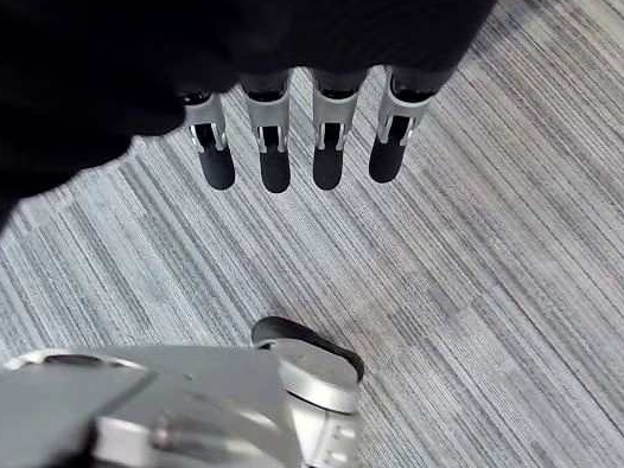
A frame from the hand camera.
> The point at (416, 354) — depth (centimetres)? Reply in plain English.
Roughly 54.2 cm.
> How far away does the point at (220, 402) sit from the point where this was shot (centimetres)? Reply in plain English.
The point at (220, 402) sits about 16.3 cm away.
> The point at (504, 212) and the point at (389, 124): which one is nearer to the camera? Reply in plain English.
It looks like the point at (389, 124) is nearer.
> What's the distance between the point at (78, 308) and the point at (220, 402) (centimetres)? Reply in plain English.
~54.8 cm
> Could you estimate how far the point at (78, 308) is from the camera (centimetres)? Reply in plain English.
59.2 cm.
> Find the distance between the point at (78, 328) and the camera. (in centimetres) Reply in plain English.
Around 58.5 cm.
